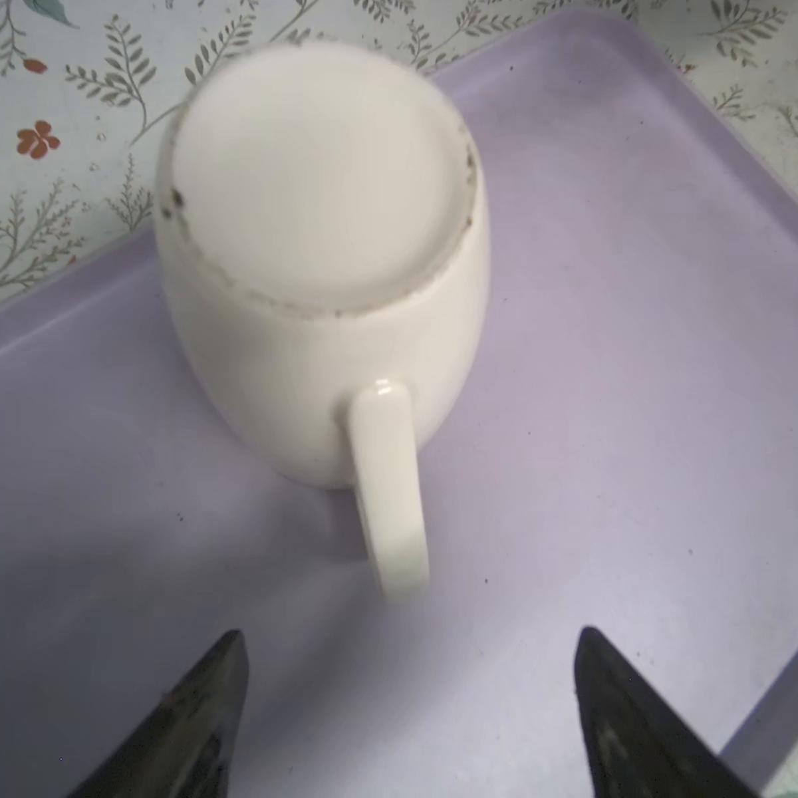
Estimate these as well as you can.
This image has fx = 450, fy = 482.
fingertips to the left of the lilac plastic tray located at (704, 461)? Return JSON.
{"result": true}
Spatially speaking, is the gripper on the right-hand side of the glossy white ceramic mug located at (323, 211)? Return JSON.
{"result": true}
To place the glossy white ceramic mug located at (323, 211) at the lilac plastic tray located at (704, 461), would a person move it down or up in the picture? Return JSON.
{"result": "down"}
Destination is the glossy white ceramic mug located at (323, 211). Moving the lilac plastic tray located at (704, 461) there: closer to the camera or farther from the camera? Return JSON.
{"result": "closer"}
